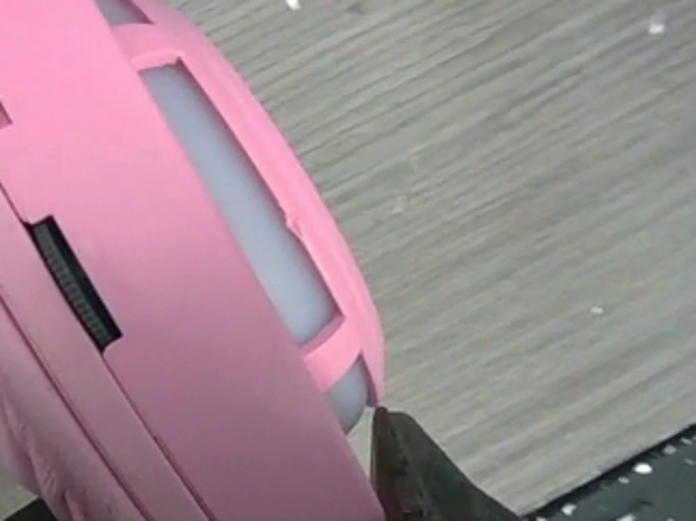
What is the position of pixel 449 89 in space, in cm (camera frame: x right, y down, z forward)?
(2.4, -4.1, 22.7)

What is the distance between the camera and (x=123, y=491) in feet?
0.28

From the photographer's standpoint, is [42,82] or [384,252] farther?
[384,252]

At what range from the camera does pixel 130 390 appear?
8.4 cm

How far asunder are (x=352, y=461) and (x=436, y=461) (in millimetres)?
24

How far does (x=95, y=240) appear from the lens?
0.08 meters

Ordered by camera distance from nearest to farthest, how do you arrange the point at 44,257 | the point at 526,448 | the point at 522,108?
the point at 44,257
the point at 522,108
the point at 526,448

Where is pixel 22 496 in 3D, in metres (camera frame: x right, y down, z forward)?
(-0.083, 0.060, 0.229)

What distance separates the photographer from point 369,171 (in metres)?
0.23

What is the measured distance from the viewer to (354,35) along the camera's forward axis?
0.703ft

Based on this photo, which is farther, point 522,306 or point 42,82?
point 522,306

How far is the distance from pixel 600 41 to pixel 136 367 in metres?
0.18

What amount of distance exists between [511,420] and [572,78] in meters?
0.10

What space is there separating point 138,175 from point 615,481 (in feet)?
0.81

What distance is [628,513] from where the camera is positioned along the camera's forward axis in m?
0.30

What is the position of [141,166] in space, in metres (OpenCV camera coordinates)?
(-0.019, -0.009, 0.087)

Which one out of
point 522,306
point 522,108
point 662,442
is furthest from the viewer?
point 662,442

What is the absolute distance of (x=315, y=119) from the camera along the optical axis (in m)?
0.22

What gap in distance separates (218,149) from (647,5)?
171mm

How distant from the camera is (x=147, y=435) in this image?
84 millimetres

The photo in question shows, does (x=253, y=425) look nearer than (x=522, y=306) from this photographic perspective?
Yes

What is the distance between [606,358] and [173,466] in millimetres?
213

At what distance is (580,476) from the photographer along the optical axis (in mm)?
292
